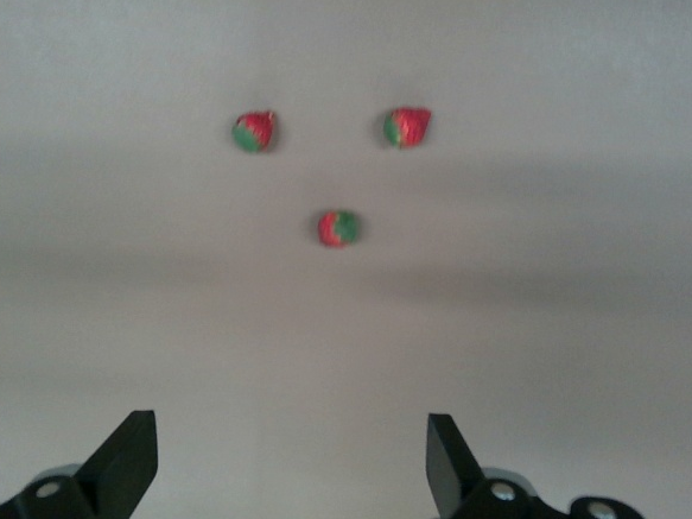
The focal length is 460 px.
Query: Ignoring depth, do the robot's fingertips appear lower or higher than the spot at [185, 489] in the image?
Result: In the image, the robot's fingertips appear higher than the spot at [185, 489].
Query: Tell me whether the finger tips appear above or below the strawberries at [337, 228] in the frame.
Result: In the frame, the finger tips are below the strawberries at [337, 228].
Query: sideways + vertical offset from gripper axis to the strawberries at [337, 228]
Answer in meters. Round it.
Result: Go 0.02 m to the right and 0.06 m up.
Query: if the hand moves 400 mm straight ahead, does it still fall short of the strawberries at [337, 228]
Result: No
